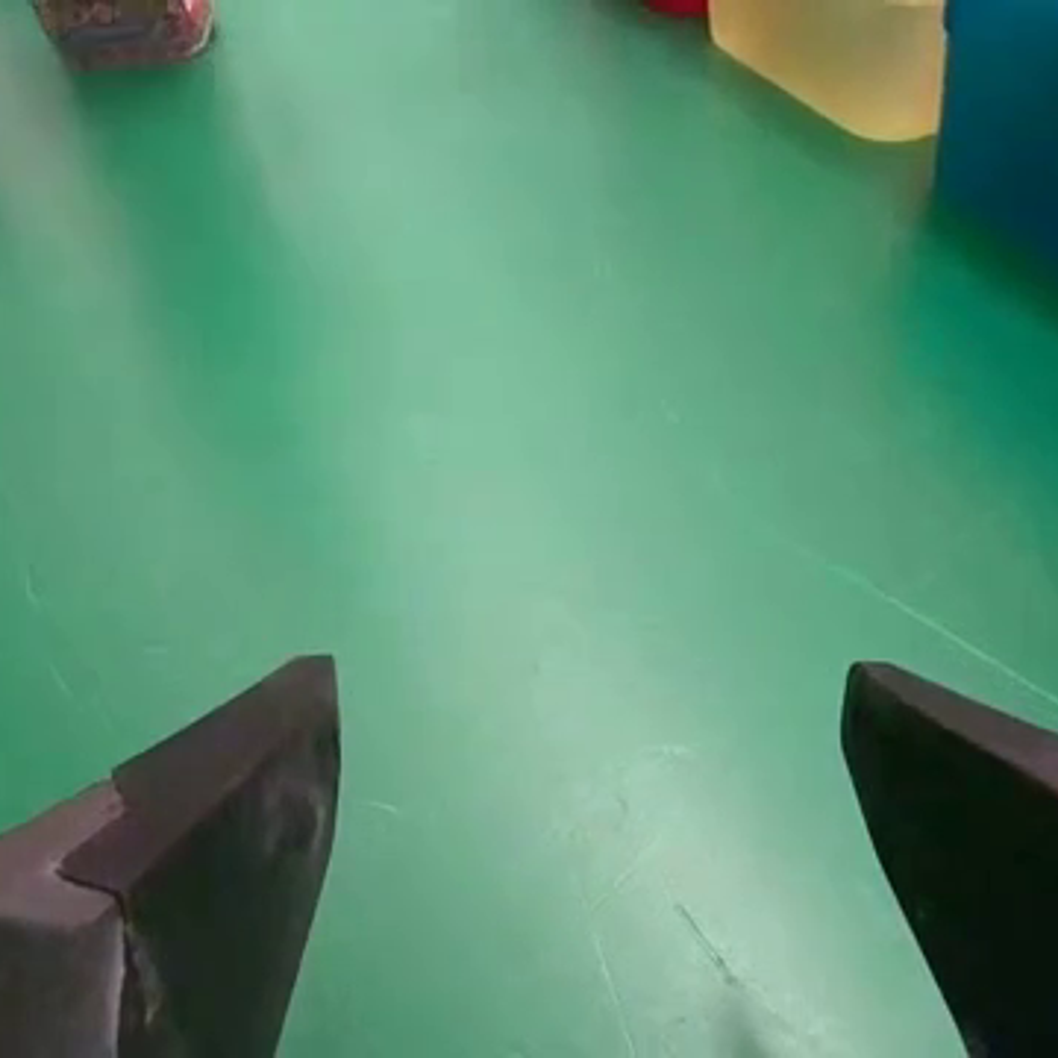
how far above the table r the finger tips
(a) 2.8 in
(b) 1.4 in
a
